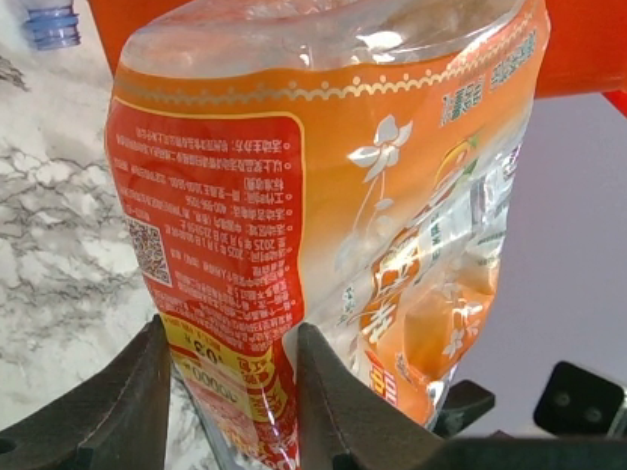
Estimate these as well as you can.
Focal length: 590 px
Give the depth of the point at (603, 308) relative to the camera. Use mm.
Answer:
779
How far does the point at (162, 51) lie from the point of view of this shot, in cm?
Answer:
11.0
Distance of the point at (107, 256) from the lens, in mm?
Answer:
432
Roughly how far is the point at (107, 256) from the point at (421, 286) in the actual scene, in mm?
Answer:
306
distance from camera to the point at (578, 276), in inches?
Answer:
31.4
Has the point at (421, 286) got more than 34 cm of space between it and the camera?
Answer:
No
